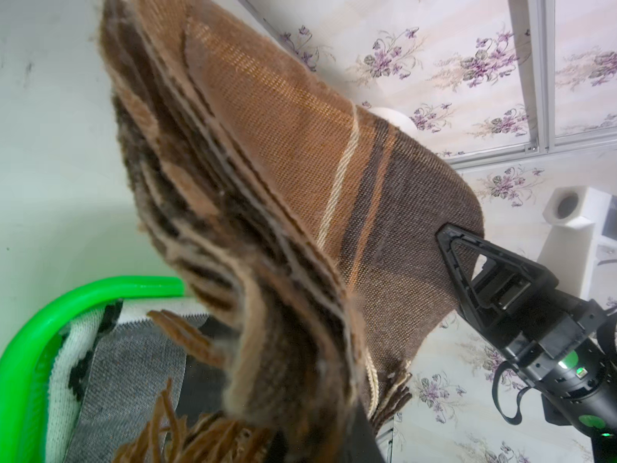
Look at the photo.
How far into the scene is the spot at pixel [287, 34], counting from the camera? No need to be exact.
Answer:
20 inches
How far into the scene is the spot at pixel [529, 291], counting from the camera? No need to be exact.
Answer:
7 inches
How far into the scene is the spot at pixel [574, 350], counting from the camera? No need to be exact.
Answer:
6 inches
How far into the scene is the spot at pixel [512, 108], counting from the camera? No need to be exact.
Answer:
23 inches
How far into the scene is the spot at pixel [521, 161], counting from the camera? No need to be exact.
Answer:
28 inches
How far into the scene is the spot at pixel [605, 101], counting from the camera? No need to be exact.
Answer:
20 inches
